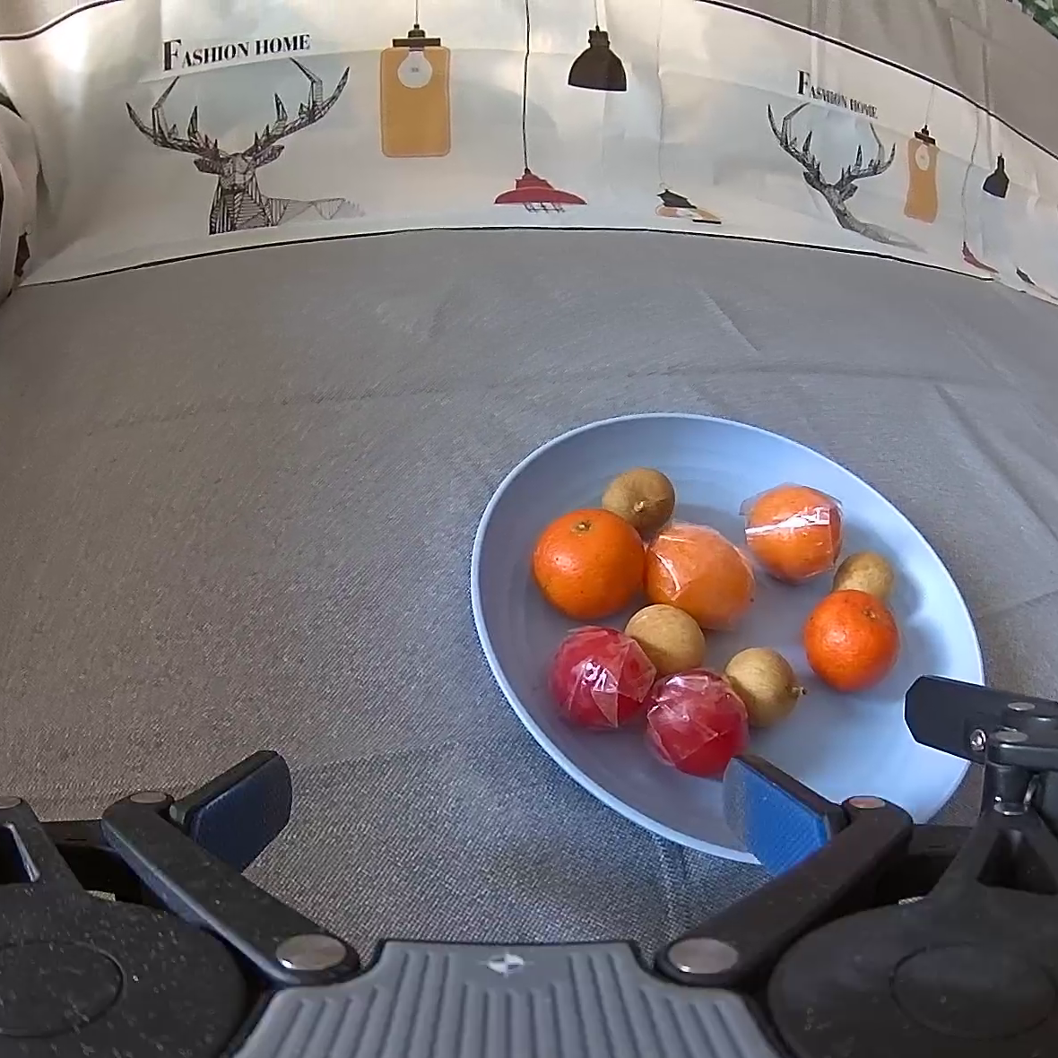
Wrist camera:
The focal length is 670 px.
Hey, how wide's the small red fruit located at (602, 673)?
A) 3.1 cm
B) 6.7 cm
A
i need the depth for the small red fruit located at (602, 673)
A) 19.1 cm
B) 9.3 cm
A
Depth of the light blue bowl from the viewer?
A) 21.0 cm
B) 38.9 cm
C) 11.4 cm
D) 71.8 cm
A
